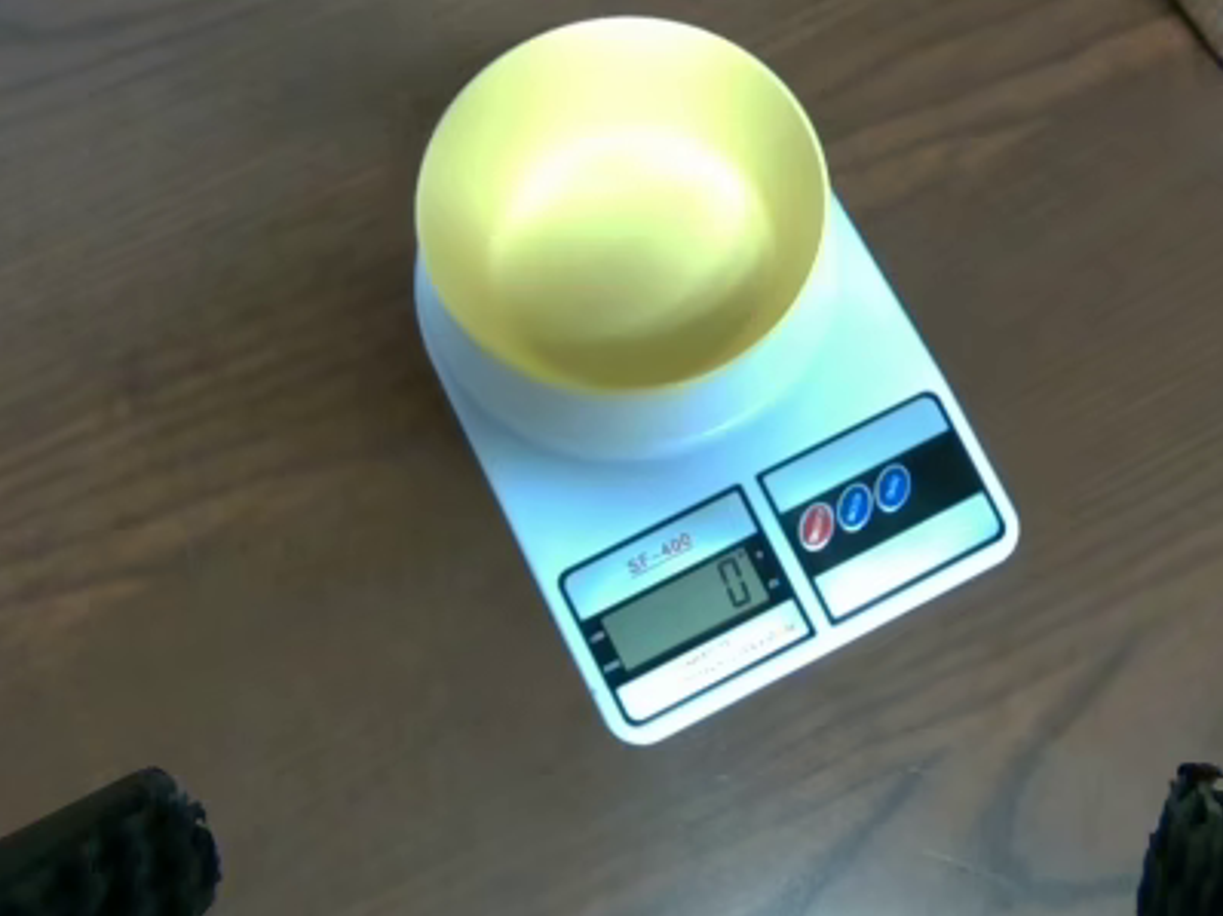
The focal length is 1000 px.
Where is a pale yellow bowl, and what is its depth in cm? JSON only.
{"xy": [626, 170], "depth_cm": 33.0}
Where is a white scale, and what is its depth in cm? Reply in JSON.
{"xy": [727, 556], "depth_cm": 32.6}
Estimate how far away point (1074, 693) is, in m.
0.334
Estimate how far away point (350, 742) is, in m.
0.332
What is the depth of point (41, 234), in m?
0.377
